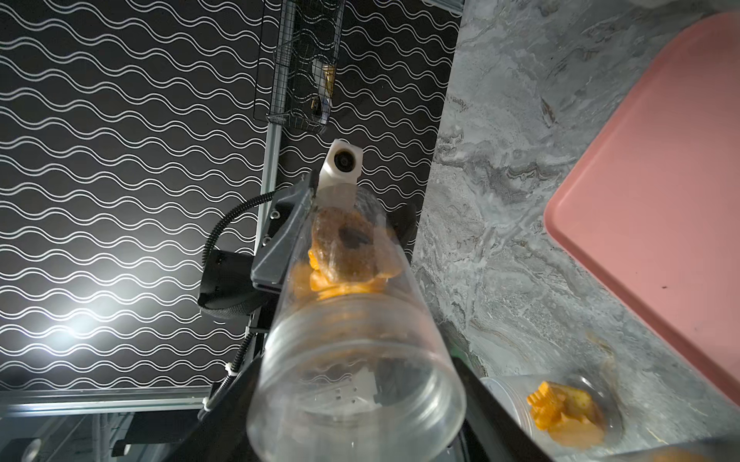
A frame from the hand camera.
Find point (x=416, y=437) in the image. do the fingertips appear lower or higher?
The fingertips are higher in the image.
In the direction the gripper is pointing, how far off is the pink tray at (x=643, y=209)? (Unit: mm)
The approach depth from the fingertips to the pink tray at (x=643, y=209) is about 173 mm.
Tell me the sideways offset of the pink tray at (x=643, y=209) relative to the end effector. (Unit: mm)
The arm's lateral step to align the jaws with the pink tray at (x=643, y=209) is 277 mm to the right.
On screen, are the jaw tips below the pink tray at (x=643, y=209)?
Yes.
